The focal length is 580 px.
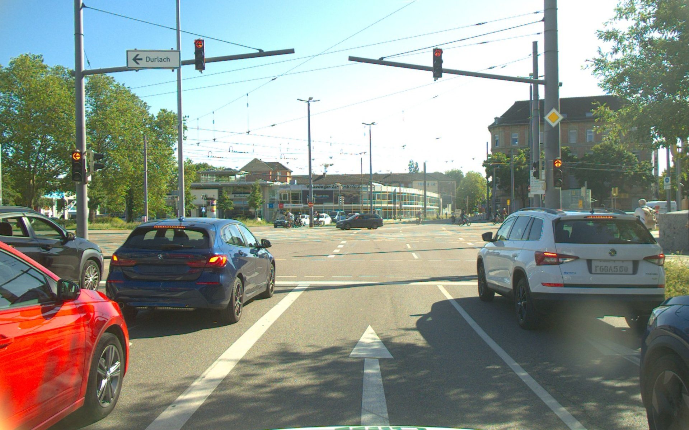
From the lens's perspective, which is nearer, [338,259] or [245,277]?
[245,277]

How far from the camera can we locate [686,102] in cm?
841

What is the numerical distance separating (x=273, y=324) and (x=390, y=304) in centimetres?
274

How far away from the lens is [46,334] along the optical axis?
11.2 ft

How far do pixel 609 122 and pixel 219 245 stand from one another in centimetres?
741

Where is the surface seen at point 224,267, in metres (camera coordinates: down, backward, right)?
(0.73, -7.90, -1.71)

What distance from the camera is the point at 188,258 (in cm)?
762

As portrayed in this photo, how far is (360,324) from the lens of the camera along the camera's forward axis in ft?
27.2

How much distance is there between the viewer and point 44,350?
3390mm

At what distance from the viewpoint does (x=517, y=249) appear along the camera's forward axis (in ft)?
28.7

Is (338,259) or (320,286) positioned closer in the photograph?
(320,286)

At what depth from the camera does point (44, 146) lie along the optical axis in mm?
68867

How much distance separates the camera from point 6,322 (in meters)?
3.12

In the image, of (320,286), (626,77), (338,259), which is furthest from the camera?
(338,259)

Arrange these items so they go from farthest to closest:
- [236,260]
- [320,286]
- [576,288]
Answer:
[320,286] → [236,260] → [576,288]

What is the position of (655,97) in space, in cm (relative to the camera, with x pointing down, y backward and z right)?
(-174, -922, 486)

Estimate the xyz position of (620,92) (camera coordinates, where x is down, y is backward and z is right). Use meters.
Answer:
(-2.02, -10.29, 4.80)

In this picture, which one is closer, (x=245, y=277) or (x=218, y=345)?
(x=218, y=345)

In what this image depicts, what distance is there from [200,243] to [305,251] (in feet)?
55.7

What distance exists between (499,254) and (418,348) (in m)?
3.37

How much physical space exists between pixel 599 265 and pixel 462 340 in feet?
6.42

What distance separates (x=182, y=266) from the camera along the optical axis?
775 centimetres

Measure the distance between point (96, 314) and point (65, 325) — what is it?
47 centimetres
